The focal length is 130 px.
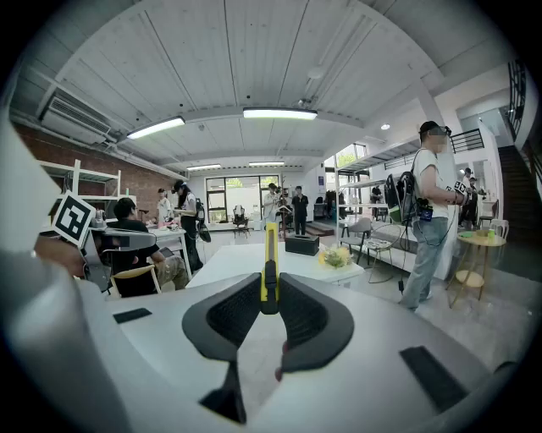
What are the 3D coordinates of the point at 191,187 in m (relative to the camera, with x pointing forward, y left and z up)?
(4.750, 3.344, 1.148)

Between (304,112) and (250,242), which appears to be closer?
(304,112)

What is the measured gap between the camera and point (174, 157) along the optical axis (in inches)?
129.58

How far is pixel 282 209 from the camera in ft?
8.49

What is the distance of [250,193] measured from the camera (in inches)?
194.73

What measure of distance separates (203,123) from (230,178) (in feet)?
9.00

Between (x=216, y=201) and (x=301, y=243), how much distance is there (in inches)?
189.22

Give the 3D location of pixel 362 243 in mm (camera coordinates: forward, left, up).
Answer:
(1730, -1397, -437)

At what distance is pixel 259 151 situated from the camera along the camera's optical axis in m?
3.78

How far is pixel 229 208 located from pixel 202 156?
2140 mm

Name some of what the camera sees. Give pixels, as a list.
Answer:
- black slider (271,275)

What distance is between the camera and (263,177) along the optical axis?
4941mm

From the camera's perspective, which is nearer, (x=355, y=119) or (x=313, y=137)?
(x=355, y=119)

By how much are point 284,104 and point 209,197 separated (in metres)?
4.23

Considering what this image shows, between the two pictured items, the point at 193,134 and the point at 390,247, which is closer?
the point at 390,247

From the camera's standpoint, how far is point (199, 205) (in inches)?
80.45

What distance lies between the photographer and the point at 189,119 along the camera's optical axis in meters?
1.70

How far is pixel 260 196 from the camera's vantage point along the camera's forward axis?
5.00m
